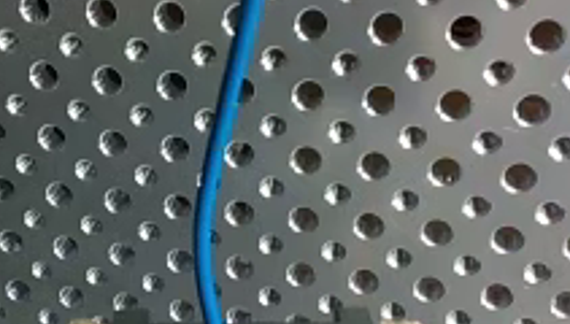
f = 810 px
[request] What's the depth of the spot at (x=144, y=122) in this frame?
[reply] I'd say 24.7 centimeters.
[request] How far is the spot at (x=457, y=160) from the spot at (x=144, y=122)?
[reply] roughly 9.3 centimeters
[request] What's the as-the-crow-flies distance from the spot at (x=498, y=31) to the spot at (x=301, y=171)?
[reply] My estimate is 6.7 centimeters.
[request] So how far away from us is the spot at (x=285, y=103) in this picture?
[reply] The camera is 23.6 centimeters from the spot at (x=285, y=103).
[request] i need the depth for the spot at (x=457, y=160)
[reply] The spot at (x=457, y=160) sits about 23.5 centimeters away.
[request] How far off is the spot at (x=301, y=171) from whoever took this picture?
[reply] About 24.5 centimeters from the camera.
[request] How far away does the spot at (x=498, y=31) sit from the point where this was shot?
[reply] 21.9 centimeters.
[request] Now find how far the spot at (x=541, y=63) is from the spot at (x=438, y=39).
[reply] About 2.7 centimeters, straight-line.
